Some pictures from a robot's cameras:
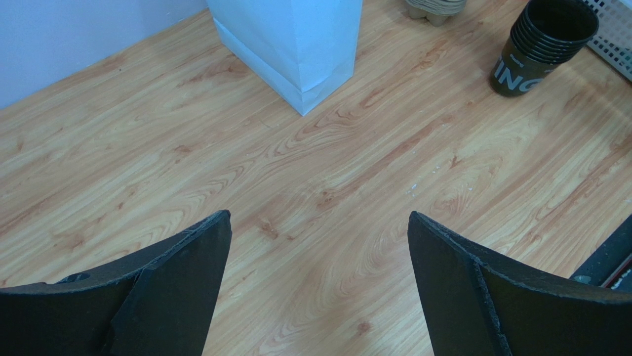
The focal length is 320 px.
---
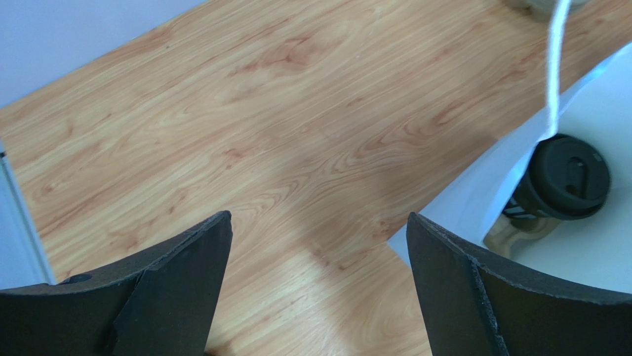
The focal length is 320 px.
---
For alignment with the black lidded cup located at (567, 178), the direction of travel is right.
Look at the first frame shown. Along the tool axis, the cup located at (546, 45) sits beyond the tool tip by 12 inches.
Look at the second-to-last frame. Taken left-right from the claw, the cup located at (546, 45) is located 11 inches right.
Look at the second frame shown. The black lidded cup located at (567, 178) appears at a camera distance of 12 inches.
